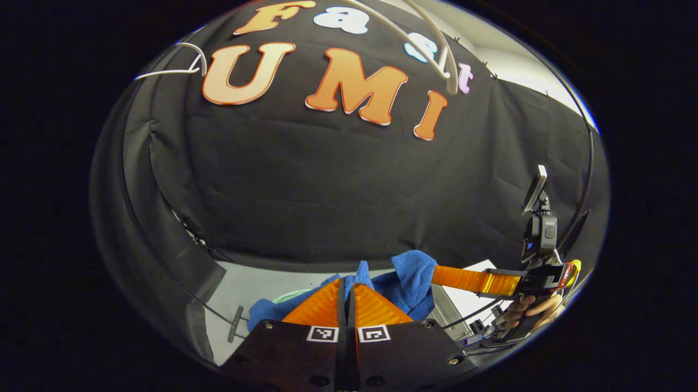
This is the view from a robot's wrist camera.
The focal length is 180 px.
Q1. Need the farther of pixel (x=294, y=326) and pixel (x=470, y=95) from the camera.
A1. pixel (x=470, y=95)

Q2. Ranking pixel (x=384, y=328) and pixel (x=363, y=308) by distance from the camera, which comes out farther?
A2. pixel (x=363, y=308)

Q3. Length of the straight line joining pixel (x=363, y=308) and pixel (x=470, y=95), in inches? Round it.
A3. 36 inches

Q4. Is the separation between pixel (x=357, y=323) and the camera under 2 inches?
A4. no

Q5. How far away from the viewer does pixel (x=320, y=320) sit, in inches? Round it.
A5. 3 inches

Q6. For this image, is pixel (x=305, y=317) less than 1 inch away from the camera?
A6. no

